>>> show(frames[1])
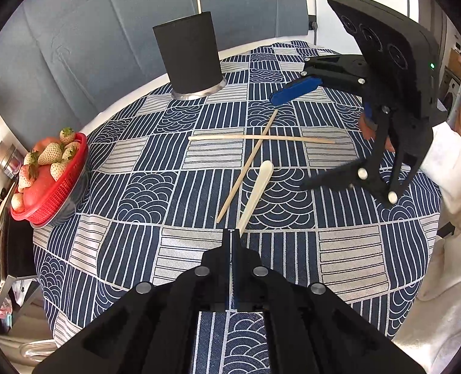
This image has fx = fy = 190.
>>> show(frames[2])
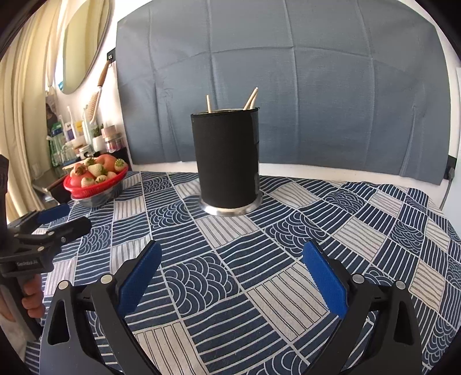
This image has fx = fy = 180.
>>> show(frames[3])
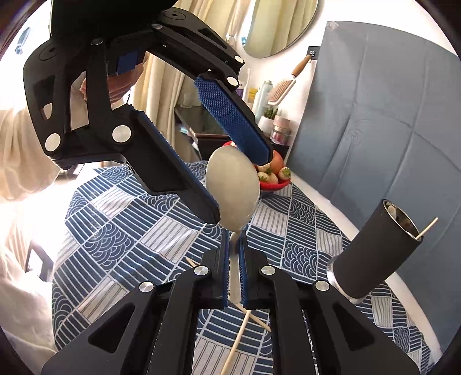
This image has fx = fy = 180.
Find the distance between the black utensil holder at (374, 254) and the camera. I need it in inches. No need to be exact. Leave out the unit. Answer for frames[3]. 7
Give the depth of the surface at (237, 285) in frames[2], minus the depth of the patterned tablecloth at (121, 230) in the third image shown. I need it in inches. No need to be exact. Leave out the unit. -3
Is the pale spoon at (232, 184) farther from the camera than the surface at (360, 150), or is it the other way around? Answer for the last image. surface at (360, 150)
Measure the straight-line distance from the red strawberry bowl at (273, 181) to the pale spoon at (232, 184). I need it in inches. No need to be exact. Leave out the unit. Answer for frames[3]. 12
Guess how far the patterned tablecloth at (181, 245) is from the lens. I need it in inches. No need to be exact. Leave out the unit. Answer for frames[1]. 6
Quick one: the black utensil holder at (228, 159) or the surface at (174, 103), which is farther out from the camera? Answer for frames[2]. surface at (174, 103)
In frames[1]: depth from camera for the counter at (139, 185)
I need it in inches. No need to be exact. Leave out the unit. 8
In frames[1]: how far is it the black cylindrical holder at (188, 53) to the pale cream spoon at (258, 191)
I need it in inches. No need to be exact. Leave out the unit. 10
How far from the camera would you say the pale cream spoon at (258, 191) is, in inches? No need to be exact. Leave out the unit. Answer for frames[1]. 7
